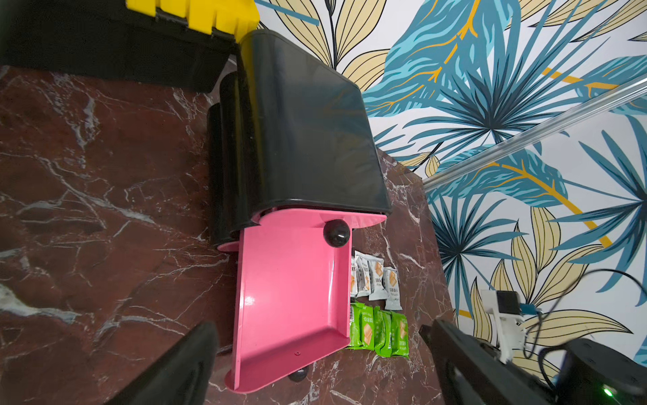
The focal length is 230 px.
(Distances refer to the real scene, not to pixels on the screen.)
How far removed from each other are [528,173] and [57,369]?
1.013 metres

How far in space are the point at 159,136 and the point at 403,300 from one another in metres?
0.579

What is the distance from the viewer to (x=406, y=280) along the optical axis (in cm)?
59.1

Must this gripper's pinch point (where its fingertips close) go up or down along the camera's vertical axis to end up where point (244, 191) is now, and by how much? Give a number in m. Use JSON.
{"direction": "up", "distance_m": 0.061}

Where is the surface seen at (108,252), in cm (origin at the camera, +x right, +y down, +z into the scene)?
(-22.9, 5.1, 24.1)

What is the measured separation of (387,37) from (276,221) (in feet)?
1.483

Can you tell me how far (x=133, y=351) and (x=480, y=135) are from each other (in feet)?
2.995

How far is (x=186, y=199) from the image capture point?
1.019ft

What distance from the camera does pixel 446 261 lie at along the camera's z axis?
2.644 feet

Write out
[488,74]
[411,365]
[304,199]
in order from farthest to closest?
[488,74], [411,365], [304,199]

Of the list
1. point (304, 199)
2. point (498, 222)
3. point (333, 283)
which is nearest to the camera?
point (304, 199)

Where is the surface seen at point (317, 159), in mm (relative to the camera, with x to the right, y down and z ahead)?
(-5, -41, 234)

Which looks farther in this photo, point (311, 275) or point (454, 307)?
point (454, 307)

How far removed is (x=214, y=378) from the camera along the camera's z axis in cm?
26.4

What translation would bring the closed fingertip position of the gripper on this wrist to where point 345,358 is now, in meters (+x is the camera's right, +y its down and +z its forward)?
(0.040, 0.203, 0.296)

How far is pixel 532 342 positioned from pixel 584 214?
0.337 meters

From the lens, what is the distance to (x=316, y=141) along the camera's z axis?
0.796 feet

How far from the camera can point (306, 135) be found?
23.5 centimetres

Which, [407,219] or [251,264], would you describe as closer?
[251,264]

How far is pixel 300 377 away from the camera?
0.925 ft

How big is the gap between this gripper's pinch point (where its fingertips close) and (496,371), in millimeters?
59

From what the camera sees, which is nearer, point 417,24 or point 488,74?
point 417,24

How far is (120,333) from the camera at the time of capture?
0.227 metres

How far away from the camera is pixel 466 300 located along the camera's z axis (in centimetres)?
72.7

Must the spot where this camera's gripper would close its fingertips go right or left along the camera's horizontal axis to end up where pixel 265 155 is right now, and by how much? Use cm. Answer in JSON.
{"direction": "left", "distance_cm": 5.2}

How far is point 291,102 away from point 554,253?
77.6cm

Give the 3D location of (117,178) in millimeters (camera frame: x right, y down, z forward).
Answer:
(-244, -26, 268)
